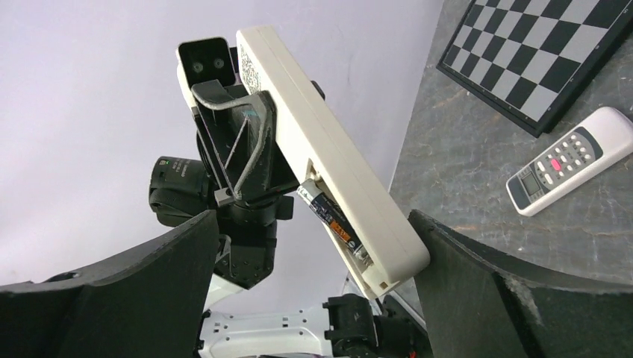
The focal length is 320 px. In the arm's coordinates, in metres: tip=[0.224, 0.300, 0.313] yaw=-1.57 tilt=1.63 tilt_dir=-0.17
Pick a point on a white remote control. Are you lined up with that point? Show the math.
White remote control: at (596, 143)
Spot straight below the gripper: (312, 216)
Error right in the picture ≈ 0.034 m
Error up in the picture ≈ 0.159 m
Picture right, in the arm's axes = (cos(yaw), sin(yaw)) = (cos(-1.57), sin(-1.57)) = (0.001, -1.000)
Picture up, in the arm's axes = (-sin(yaw), cos(yaw)) = (1.000, 0.001)
Move = error right * picture right + error up * picture up = 0.034 * (0.001, -1.000) + 0.159 * (1.000, 0.001) = (0.159, -0.034) m
Goal = tip + move = (0.224, 0.300) + (0.159, -0.034) = (0.383, 0.266) m
Length of the move = sqrt(0.159^2 + (-0.034)^2) = 0.163 m
Lined up (within 0.02 m)? 0.163 >= 0.02, so no
